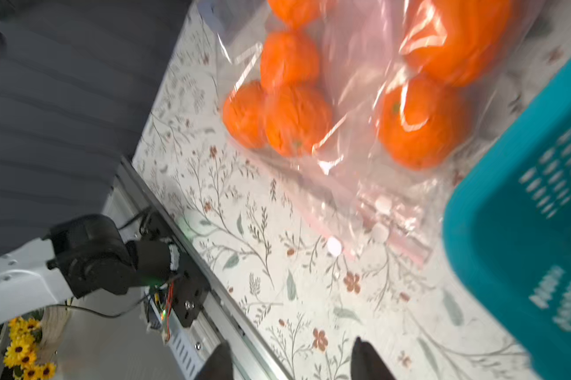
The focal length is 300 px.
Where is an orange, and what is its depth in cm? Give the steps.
Position in the image: (426, 123)
Edges: (393, 89), (450, 154)
Size in pixels = √((450 − 393)² + (154 − 89)²) = 86 px
Actual size ≈ 5.8 cm
Distance from the camera = focal length × actual size / size in pixels = 300 × 5.8 / 86 = 20.2 cm
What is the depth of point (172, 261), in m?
0.428
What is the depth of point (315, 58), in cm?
27.2
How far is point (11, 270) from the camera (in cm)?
31.3
